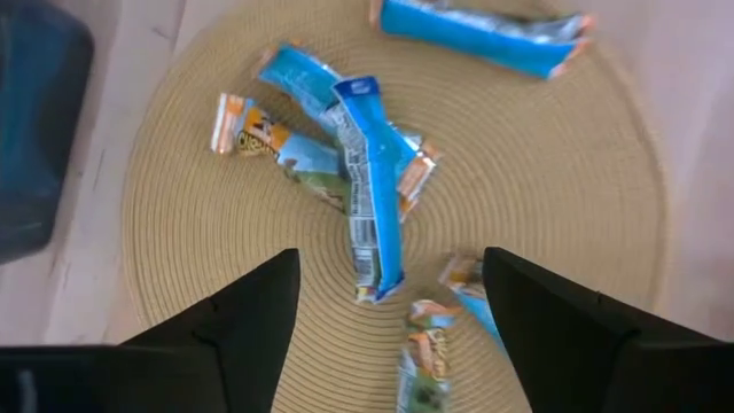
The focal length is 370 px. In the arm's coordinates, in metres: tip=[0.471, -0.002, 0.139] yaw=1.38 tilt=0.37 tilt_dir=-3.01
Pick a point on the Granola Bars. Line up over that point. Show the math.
Granola Bars: at (373, 182)
Going straight down, the gripper lands at: (406, 230)
Offset right in the picture ≈ -0.018 m
Offset up in the picture ≈ 0.028 m
Picture right, in the arm's axes = (cos(yaw), sin(yaw)) = (cos(1.38), sin(1.38)) = (0.190, 0.982)
Picture up, in the arm's axes = (-sin(yaw), cos(yaw)) = (-0.982, 0.190)
Move = offset right * picture right + offset up * picture up = -0.018 * (0.190, 0.982) + 0.028 * (-0.982, 0.190) = (-0.031, -0.012) m
Goal = tip + move = (0.471, -0.002) + (-0.031, -0.012) = (0.440, -0.014) m
Distance to move = sqrt((-0.031)^2 + (-0.012)^2) = 0.033 m
Lined up before the move (within 0.02 m)? 0.033 >= 0.02, so no
